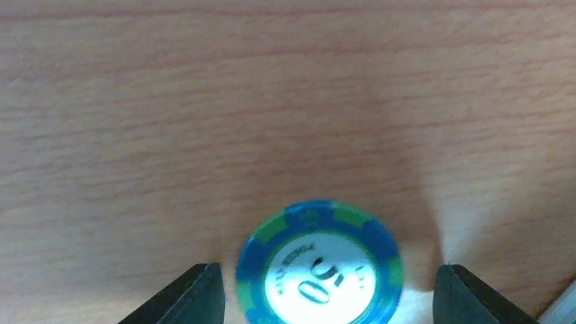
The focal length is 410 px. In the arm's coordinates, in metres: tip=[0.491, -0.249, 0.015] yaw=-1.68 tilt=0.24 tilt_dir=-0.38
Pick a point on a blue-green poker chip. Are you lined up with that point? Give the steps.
Blue-green poker chip: pixel (320, 269)
Going straight down, the gripper lands at: (329, 285)
Gap right in the image ~ -0.002 m
Gap up in the image ~ 0.005 m
Image right, in the arm's axes = (cos(yaw), sin(yaw)) = (cos(-1.68), sin(-1.68)) = (-0.109, -0.994)
Image up, in the arm's axes = (-sin(yaw), cos(yaw)) = (0.994, -0.109)
Move = gap right * image right + gap up * image up = -0.002 * (-0.109, -0.994) + 0.005 * (0.994, -0.109) = (0.005, 0.001) m
Goal = tip + move = (0.491, -0.249) + (0.005, 0.001) = (0.496, -0.248) m
Distance to move = sqrt(0.005**2 + 0.001**2) = 0.005 m
Lined up (within 0.02 m)? 0.005 < 0.02, so yes
